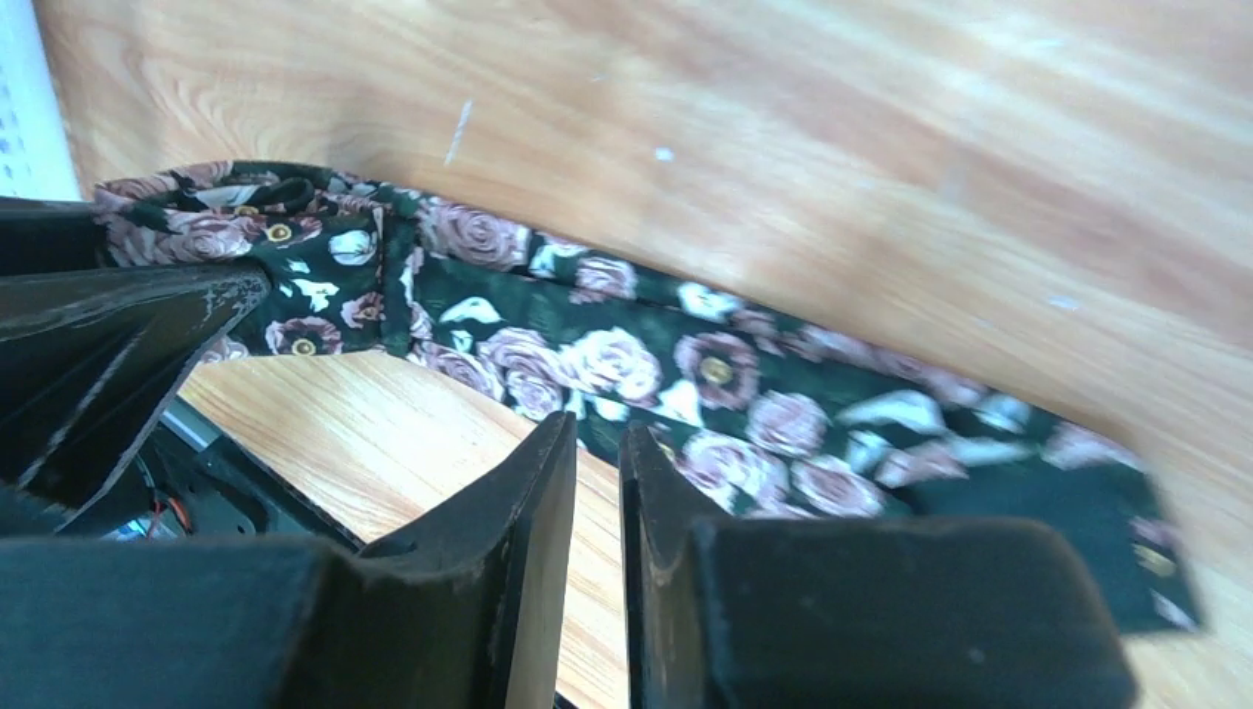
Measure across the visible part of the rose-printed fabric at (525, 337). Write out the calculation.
Real size ≈ 27.6 cm
Opposite edges: (96, 212), (1172, 527)
Size in pixels = √((1172 - 96)² + (527 - 212)²) = 1121 px
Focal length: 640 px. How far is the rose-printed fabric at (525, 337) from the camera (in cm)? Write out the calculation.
Distance = focal length × real size / size in pixels = 640 × 27.6 / 1121 = 15.8 cm
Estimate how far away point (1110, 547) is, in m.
0.146
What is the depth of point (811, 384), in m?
0.169
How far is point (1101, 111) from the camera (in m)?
0.131
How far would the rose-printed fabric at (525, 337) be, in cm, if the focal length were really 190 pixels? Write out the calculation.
Distance = focal length × real size / size in pixels = 190 × 27.6 / 1121 = 4.7 cm
